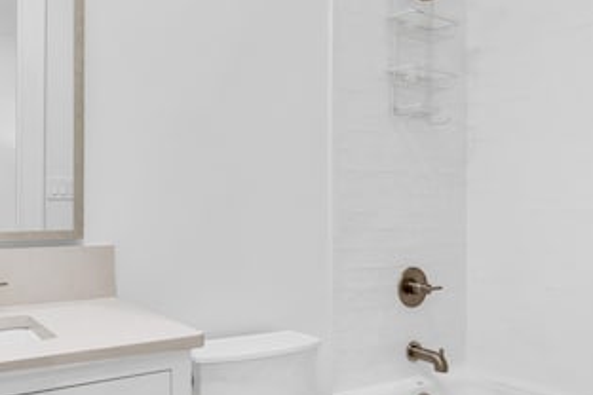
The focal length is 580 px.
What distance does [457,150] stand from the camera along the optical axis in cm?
246

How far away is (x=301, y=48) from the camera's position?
1980 mm

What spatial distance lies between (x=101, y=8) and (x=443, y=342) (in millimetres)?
1755

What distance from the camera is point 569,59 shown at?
2208 mm

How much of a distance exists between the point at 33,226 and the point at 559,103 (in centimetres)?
183

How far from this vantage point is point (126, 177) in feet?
5.19

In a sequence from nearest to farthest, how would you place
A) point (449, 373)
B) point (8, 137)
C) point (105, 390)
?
point (105, 390) < point (8, 137) < point (449, 373)

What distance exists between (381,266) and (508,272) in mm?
529

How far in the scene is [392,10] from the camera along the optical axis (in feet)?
7.33

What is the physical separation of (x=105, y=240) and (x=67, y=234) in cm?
11

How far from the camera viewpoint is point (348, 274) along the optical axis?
207 centimetres

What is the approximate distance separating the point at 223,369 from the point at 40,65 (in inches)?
36.8

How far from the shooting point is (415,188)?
7.52 ft

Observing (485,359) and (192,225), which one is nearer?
(192,225)

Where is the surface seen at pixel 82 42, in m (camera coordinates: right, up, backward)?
(-0.57, 0.41, -1.50)

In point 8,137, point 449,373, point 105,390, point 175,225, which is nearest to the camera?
point 105,390

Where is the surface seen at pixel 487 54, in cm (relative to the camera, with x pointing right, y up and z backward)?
(73, 56, -244)

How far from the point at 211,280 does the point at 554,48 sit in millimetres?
1476

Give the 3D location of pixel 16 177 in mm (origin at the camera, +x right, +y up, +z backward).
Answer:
(-719, 52, -1410)

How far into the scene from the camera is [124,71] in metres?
1.59

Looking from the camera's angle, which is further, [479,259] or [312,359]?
[479,259]

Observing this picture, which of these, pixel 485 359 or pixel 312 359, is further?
pixel 485 359

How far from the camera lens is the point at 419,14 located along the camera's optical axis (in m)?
2.25
